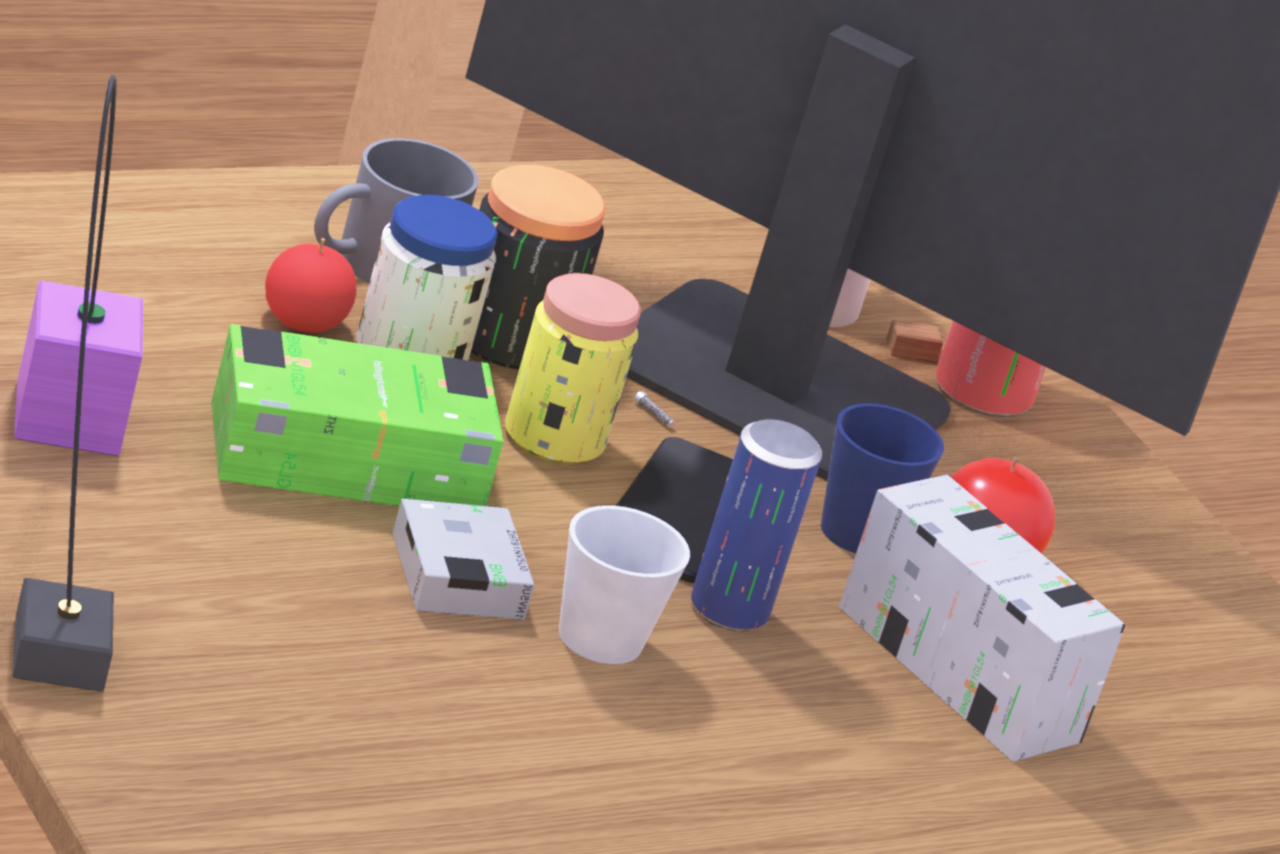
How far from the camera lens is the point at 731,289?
3.272 meters

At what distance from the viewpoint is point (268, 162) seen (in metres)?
5.255

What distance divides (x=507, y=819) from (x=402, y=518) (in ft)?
0.933

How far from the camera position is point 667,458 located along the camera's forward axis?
120.02 inches

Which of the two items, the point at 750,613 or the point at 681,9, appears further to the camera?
the point at 681,9

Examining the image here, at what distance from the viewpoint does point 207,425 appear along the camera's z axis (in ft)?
9.682

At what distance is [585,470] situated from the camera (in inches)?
119.07

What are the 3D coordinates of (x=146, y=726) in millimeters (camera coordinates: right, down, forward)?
(-290, 176, 2650)

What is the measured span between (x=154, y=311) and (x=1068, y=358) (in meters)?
0.620

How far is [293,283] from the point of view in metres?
3.050

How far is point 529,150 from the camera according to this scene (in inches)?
214.51

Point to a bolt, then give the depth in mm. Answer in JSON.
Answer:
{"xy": [653, 408], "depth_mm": 3105}

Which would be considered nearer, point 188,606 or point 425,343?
point 188,606

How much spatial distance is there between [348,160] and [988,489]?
199.8 cm

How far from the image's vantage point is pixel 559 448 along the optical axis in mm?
3009

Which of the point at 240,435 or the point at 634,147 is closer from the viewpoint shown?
the point at 240,435

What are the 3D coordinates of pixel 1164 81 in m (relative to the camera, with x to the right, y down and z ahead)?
(0.343, -0.226, 2.955)

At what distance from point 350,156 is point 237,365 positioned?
200.4 centimetres

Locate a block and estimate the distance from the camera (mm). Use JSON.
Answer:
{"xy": [914, 340], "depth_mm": 3265}
